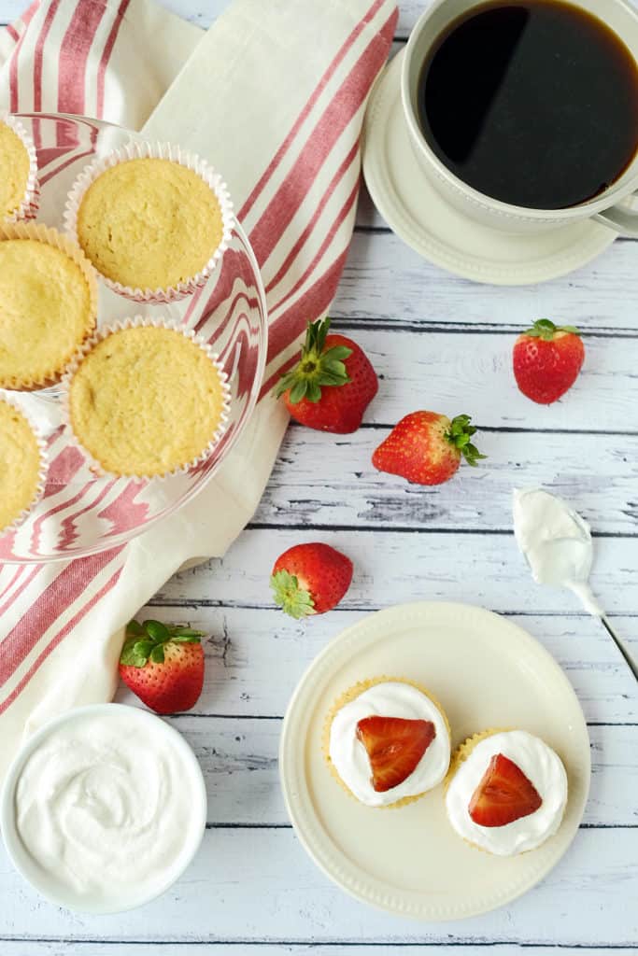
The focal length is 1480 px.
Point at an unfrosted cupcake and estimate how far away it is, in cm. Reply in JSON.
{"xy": [151, 220], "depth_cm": 67.8}
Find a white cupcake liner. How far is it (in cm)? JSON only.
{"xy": [157, 325], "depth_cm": 68.5}
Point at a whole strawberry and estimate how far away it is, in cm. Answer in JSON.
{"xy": [329, 383], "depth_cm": 71.9}
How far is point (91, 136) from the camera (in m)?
0.69
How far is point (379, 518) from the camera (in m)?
0.76
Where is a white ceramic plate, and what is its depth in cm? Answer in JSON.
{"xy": [472, 703], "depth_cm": 74.6}
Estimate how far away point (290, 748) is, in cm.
73.3
